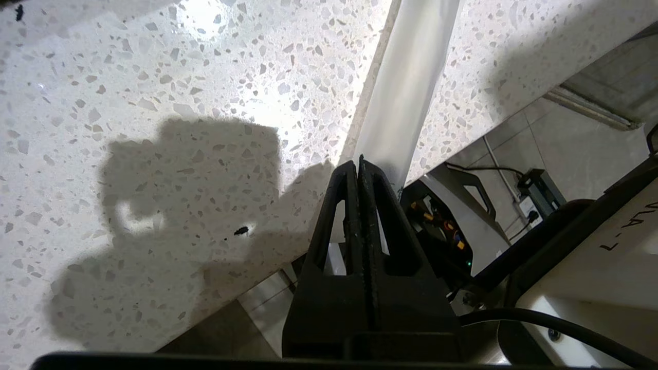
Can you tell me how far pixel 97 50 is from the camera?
0.427ft

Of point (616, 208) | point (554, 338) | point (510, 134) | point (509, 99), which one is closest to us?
point (509, 99)

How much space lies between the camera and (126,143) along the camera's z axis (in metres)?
0.136

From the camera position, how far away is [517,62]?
7.15 inches

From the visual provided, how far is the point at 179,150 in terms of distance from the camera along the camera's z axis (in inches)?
5.59

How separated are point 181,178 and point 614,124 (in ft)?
5.429

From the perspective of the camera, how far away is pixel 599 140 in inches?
50.71

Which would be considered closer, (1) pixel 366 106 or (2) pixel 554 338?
(1) pixel 366 106

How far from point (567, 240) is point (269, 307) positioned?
37.82 inches

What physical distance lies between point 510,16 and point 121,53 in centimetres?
18.9

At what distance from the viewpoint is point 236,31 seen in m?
0.143

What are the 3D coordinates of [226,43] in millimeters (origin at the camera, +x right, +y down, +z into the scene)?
(-44, -62, 142)

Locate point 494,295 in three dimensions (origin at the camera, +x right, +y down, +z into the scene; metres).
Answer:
(0.142, 0.093, 0.289)

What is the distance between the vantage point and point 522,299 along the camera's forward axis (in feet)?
0.813

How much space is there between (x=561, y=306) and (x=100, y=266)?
26.9cm

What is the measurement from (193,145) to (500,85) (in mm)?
160

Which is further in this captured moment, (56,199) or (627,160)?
(627,160)

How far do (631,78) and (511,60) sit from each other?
1.590 metres

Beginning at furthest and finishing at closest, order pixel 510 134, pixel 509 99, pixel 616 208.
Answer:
pixel 510 134, pixel 616 208, pixel 509 99

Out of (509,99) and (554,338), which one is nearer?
(509,99)

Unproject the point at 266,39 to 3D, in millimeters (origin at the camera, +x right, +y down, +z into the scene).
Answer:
(-28, -65, 146)

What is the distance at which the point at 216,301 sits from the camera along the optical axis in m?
0.153

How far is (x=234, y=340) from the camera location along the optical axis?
1042 millimetres
